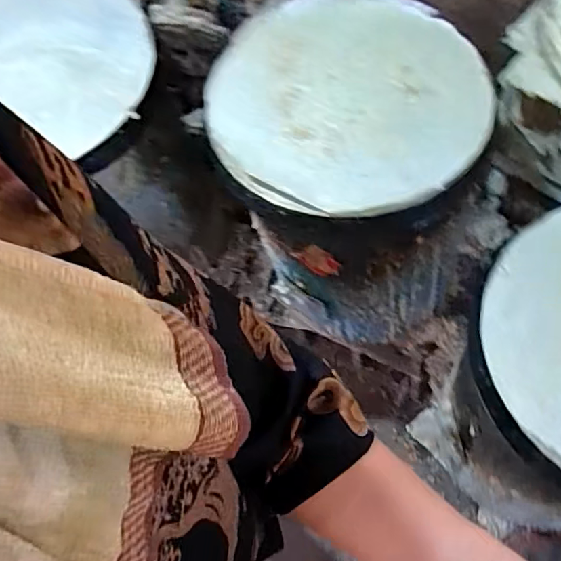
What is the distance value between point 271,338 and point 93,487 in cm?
16.1

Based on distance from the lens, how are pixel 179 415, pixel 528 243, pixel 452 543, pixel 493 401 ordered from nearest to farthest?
pixel 179 415, pixel 452 543, pixel 493 401, pixel 528 243

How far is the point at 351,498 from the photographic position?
0.31 m

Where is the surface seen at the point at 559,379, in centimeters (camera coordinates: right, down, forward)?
(31.1, 10.8, 52.3)

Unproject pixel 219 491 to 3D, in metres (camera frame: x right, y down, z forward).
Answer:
(-0.034, 0.121, 0.287)

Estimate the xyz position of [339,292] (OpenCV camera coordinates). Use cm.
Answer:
(10.6, 2.5, 89.5)

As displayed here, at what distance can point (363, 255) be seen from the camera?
0.77 metres

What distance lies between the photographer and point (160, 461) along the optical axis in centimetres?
24.2

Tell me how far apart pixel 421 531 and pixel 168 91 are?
1.13 m

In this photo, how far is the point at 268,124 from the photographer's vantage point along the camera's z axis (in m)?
0.79

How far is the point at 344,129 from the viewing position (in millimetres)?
755

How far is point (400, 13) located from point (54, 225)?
2.586ft

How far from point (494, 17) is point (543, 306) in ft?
2.68

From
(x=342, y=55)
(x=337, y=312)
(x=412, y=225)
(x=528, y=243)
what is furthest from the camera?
(x=337, y=312)

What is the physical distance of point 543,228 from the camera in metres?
0.61

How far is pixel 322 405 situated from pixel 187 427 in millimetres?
176

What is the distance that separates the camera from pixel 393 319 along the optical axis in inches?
37.76

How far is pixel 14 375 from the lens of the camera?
15.7 centimetres

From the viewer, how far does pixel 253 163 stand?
29.72 inches

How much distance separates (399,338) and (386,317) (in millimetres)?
89

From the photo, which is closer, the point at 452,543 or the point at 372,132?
the point at 452,543

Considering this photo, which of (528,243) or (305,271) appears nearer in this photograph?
(528,243)

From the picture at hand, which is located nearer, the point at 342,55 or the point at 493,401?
the point at 493,401
